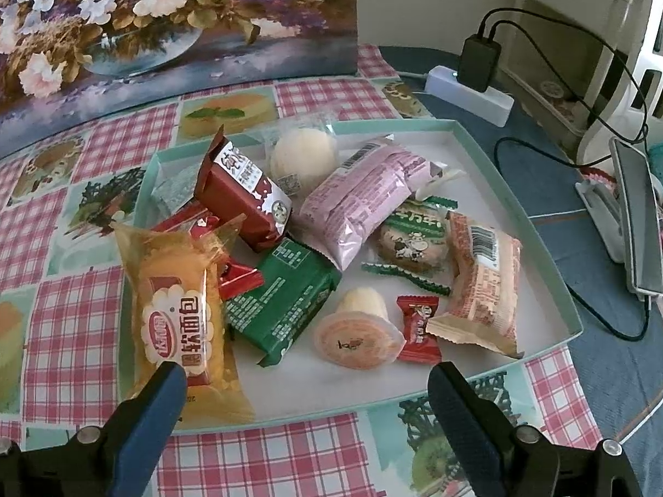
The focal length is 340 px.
Operator: Which direction word would guide someone correctly about where the flower painting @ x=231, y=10 is relative to the packet @ x=481, y=307, left or right?
Robot: left
Operator: Which side of the flower painting, left or right from the camera's view, is nearer to the packet @ x=481, y=307 for a hand to reach in?
Robot: right
Operator: Working up from the photo's lower edge, would the flower painting be met later than the packet @ x=481, y=307?
Robot: yes
Operator: Using a camera frame where z increases straight out from the lens, is the z value of the packet @ x=481, y=307 smaller than that of the flower painting?
Robot: yes
